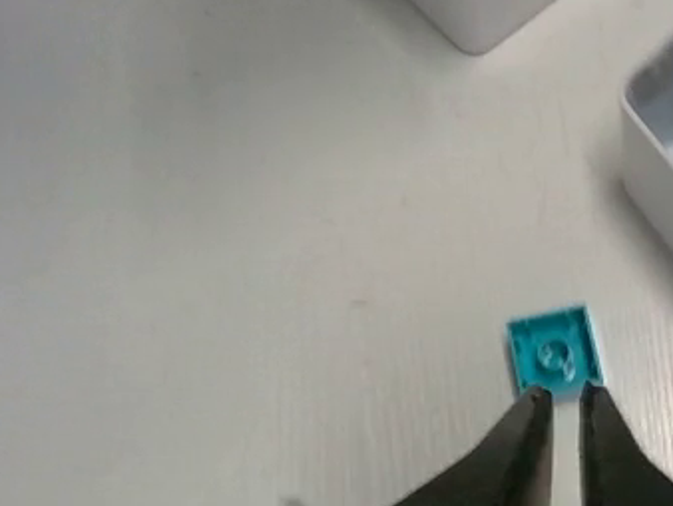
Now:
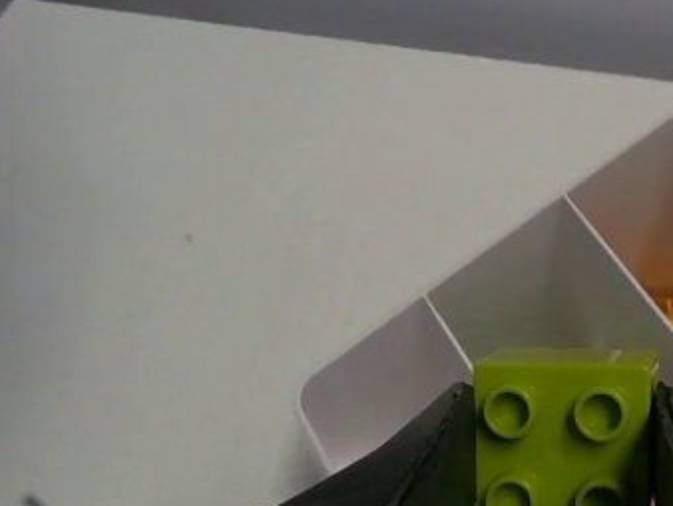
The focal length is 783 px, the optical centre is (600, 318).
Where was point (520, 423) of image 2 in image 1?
moved
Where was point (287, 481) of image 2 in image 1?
out of view
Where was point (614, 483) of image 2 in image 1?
moved
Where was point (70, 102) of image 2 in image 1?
out of view
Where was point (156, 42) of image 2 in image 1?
out of view
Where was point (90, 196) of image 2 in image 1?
out of view
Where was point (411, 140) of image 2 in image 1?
out of view
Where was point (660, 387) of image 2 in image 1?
on the gripper
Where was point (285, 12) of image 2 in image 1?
out of view
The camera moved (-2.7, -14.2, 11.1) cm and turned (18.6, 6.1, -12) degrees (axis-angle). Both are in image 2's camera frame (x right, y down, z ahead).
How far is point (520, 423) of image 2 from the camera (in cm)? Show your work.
Match in image 1: it moved, so can't triangulate
Depth ≈ 13.6 cm
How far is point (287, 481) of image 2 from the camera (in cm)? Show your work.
Match in image 1: out of view, so can't triangulate
Depth ≈ 29.9 cm
